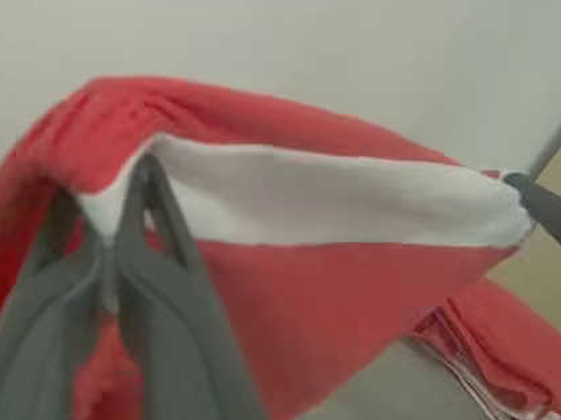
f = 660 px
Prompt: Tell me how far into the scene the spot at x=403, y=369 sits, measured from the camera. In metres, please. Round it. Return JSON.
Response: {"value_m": 0.54}

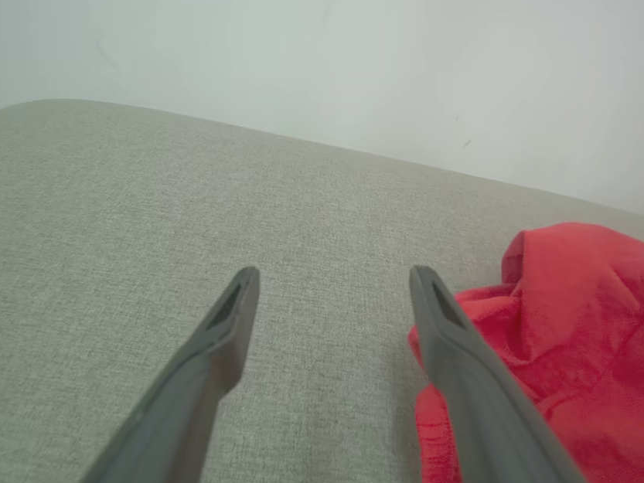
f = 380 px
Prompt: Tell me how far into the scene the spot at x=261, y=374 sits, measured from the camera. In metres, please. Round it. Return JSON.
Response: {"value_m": 0.19}

